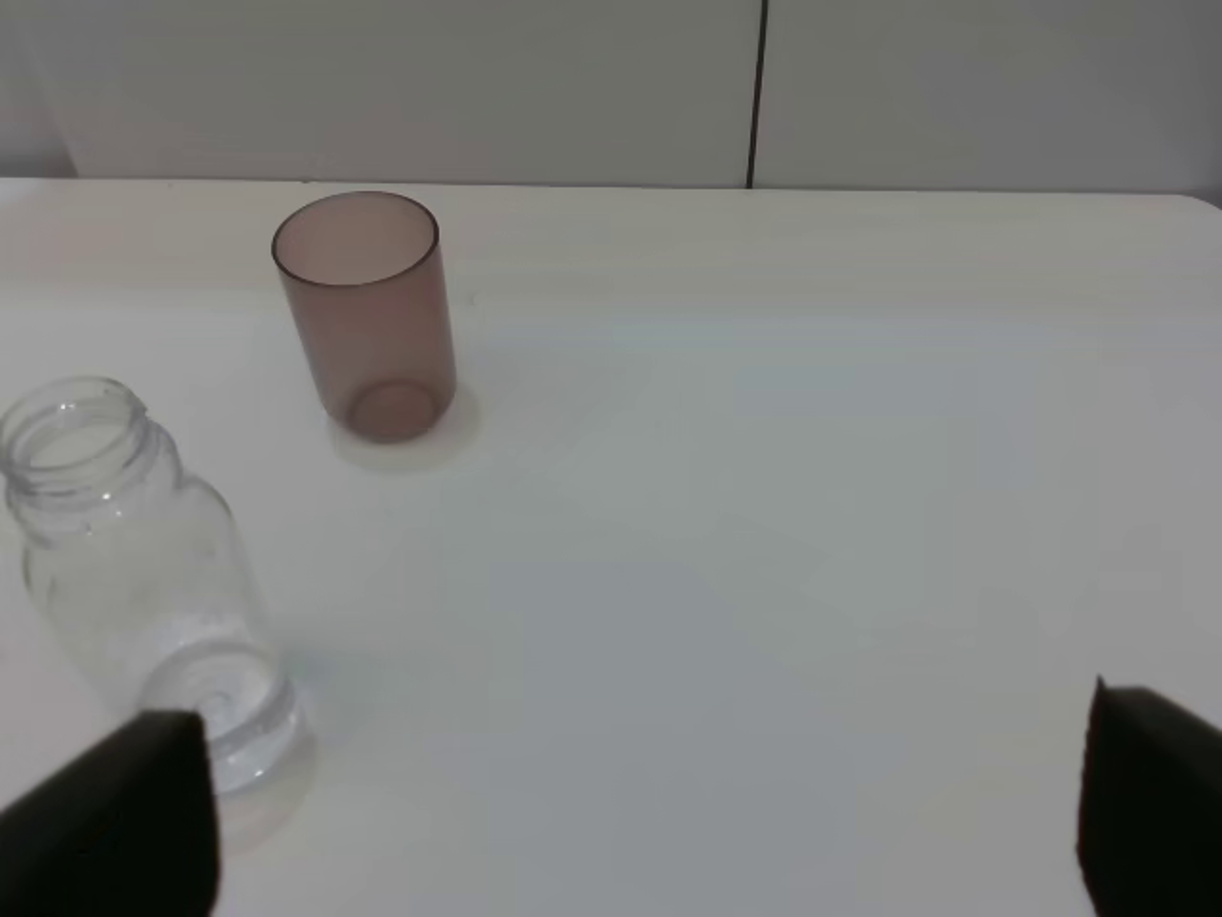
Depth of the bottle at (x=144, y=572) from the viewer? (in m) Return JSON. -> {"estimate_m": 0.353}
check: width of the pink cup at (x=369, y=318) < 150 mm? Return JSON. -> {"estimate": true}
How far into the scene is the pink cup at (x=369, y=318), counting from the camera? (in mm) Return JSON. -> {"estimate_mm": 486}
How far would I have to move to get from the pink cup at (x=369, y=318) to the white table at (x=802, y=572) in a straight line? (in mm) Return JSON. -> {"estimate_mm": 209}
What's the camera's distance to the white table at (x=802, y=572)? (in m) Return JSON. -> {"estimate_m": 0.483}
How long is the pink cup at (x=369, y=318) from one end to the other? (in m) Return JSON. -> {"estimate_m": 0.113}
